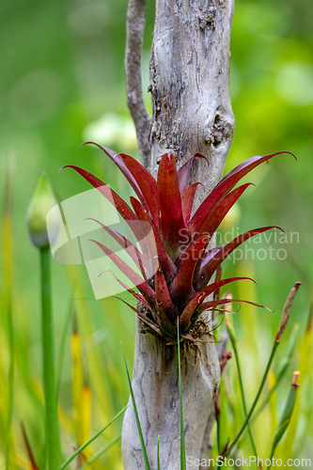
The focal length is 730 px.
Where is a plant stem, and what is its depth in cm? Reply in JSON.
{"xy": [256, 399], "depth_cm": 110.2}
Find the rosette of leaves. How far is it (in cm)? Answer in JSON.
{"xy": [172, 240], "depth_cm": 93.6}
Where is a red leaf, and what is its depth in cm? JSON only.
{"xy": [227, 186], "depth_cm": 93.6}
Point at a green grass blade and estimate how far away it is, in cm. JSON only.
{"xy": [241, 378], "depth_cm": 114.5}
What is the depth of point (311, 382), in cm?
143.7
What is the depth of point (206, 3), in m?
0.99
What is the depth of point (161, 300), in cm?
91.1
